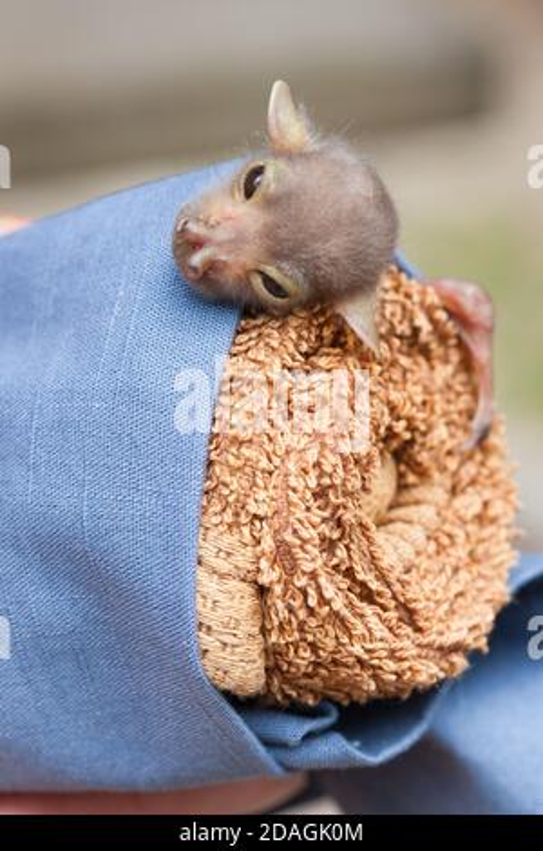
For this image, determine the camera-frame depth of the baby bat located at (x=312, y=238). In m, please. The baby bat located at (x=312, y=238) sits about 0.359 m away.
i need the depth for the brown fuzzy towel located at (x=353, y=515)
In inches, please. Around 13.9 in.
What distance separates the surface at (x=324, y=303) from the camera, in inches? 14.2 in or so.
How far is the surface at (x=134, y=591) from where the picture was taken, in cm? 35.4 cm from the camera.
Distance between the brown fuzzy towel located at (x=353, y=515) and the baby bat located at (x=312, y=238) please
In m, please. About 0.054 m apart.
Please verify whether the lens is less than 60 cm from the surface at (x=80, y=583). yes
